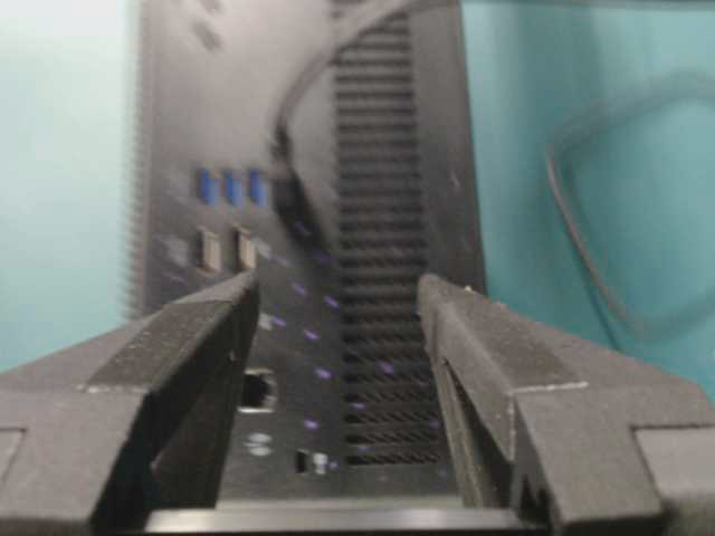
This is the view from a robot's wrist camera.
- what depth is the spot at pixel x=540, y=57 at
- About 46.3 cm
- How far away from the viewer does the spot at pixel x=460, y=225 sit?
- About 24.0 cm
- distance camera the spot at pixel x=72, y=303
- About 41.5 cm
- Depth reading at the spot at pixel x=482, y=363?
- About 9.9 cm
